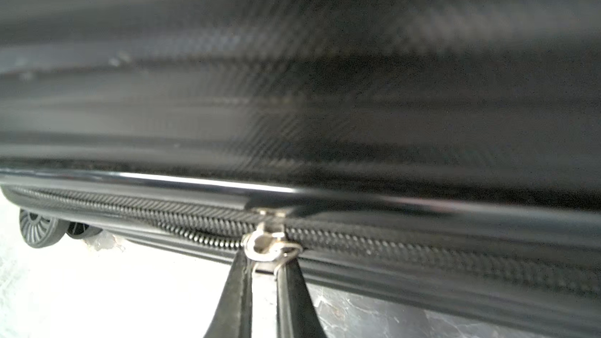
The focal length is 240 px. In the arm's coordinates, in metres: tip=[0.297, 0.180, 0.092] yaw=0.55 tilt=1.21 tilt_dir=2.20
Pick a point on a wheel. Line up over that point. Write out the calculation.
Wheel: at (43, 231)
Where the gripper would land: (265, 271)
Error right in the image ≈ -0.204 m
Error up in the image ≈ 0.052 m
Image right, in the arm's axes = (cos(yaw), sin(yaw)) = (cos(0.55), sin(0.55)) = (0.853, 0.523)
Image up, in the arm's axes = (-sin(yaw), cos(yaw)) = (-0.523, 0.853)
Move = error right · image right + error up · image up = -0.204 · (0.853, 0.523) + 0.052 · (-0.523, 0.853) = (-0.201, -0.062) m
Goal = tip + move = (0.297, 0.180) + (-0.201, -0.062) = (0.096, 0.118) m
Length of the move = √((-0.201)² + (-0.062)²) = 0.210 m
Already lined up (within 0.02 m)? 0.210 ≥ 0.02, so no
